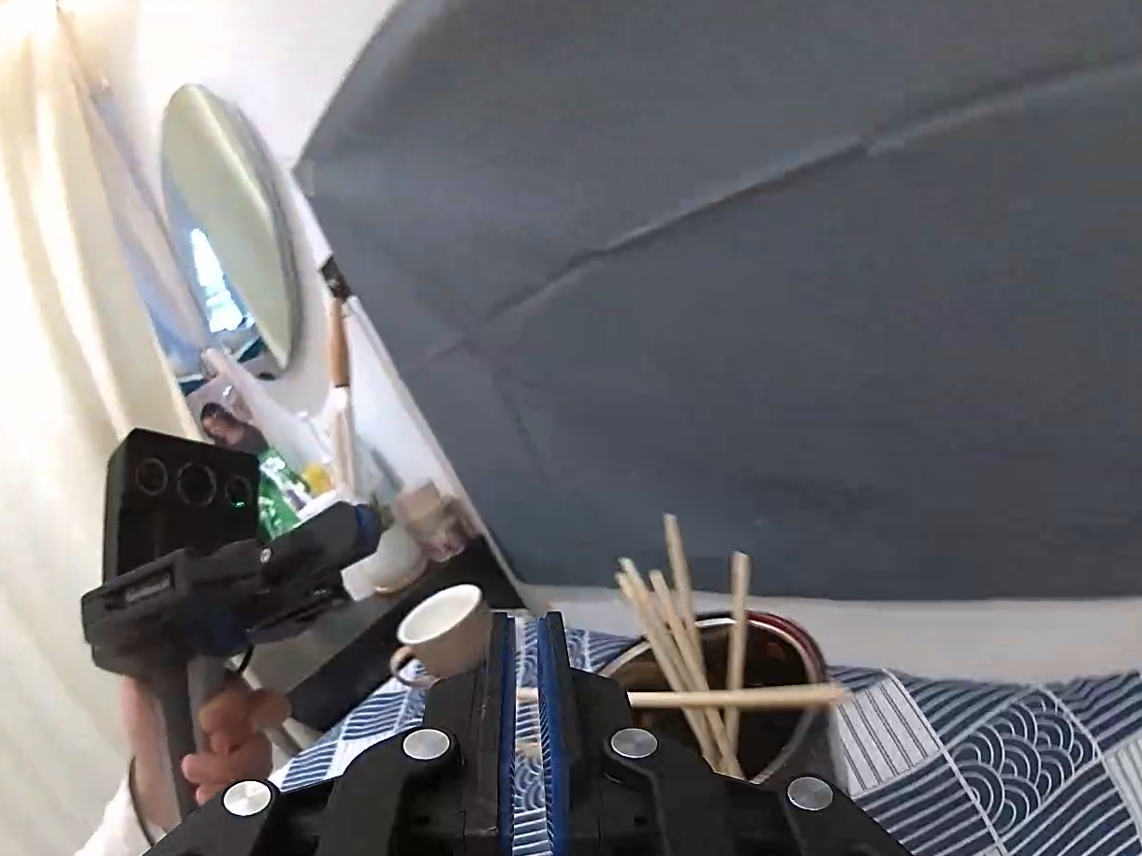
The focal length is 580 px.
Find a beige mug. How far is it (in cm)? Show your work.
Position in the image: (445, 632)
Edge pixels: (392, 655), (491, 616)
Size in pixels = √((491 − 392)² + (655 − 616)²) = 106 px
True size ≈ 11.1 cm
Depth = focal length × true size ÷ size in pixels = 580 × 11.1 ÷ 106 = 60.7 cm
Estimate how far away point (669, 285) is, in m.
0.36
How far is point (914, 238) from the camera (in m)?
0.23
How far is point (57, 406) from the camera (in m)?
0.91
